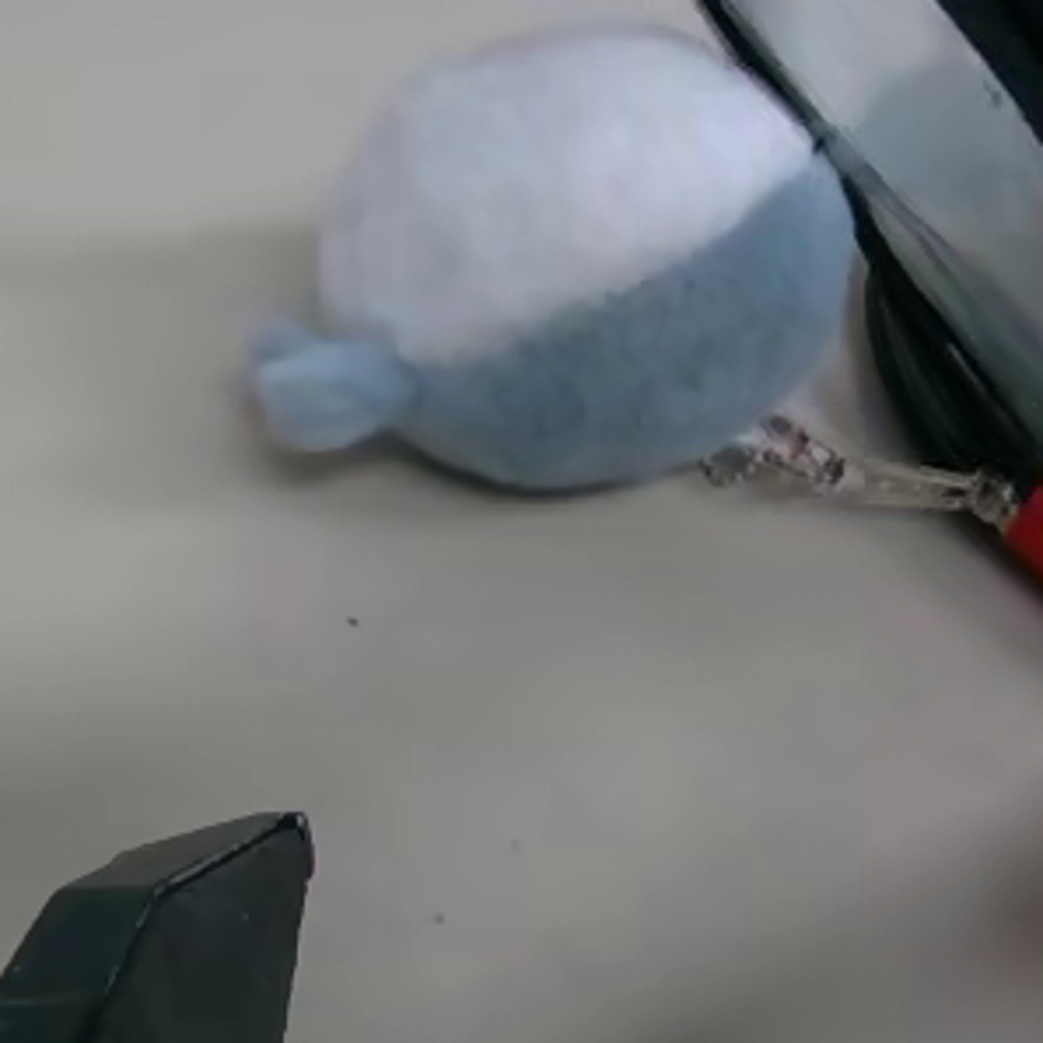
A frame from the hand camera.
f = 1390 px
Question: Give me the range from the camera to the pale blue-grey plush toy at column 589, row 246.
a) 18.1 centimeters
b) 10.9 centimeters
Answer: a) 18.1 centimeters

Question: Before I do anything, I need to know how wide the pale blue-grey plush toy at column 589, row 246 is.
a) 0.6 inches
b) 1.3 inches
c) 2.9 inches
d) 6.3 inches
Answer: c) 2.9 inches

